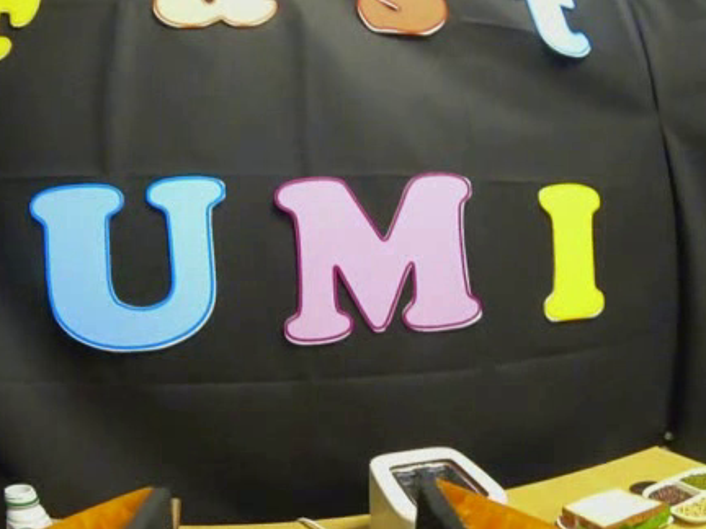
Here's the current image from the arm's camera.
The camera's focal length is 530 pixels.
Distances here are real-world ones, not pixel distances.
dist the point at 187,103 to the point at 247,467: 727 mm.
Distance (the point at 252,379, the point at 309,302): 174 mm.
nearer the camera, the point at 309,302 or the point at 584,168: The point at 309,302.
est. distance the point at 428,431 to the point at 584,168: 670 mm.
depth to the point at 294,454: 846 mm.
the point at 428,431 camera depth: 895 mm.
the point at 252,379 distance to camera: 836 mm.
